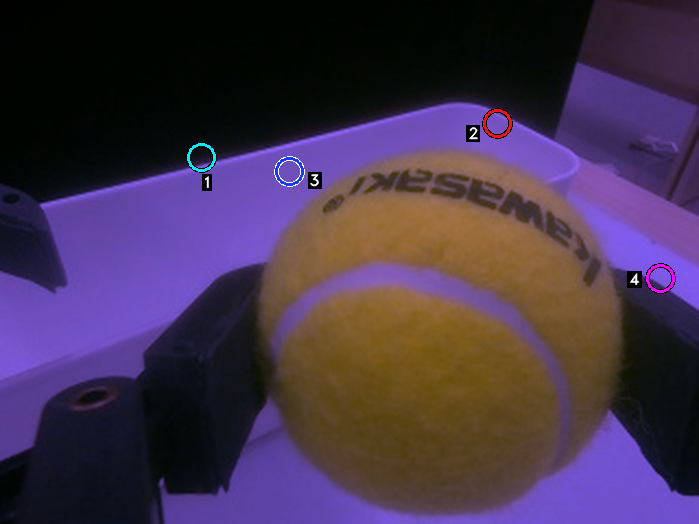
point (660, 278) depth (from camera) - 0.293m
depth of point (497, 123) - 0.273m
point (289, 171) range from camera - 0.252m
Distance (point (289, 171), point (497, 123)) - 0.124m
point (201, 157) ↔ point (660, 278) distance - 1.087m
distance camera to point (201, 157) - 1.188m
